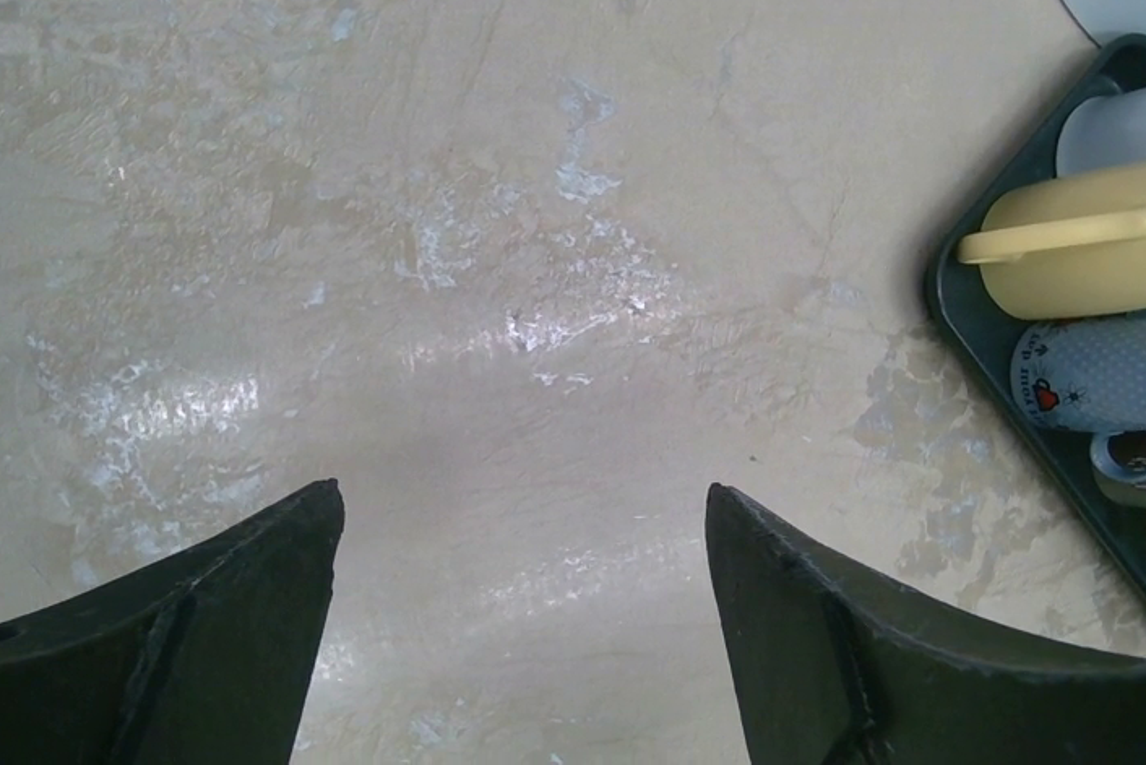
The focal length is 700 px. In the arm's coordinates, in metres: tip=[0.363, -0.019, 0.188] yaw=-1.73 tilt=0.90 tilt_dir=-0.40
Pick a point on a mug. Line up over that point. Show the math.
Mug: pixel (1107, 241)
Where the gripper would land: (429, 442)
Error right in the image ≈ 0.316 m
Error up in the image ≈ 0.097 m
Image right, in the arm's axes = (cos(yaw), sin(yaw)) = (cos(-1.73), sin(-1.73)) = (-0.159, -0.987)
Image up, in the arm's axes = (-sin(yaw), cos(yaw)) = (0.987, -0.159)
Move = error right · image right + error up · image up = 0.316 · (-0.159, -0.987) + 0.097 · (0.987, -0.159) = (0.045, -0.327) m
Target = tip + move = (0.363, -0.019) + (0.045, -0.327) = (0.408, -0.346) m
Distance to move = √(0.045² + (-0.327)²) = 0.330 m
Lined up already (within 0.02 m)? 0.330 ≥ 0.02, so no
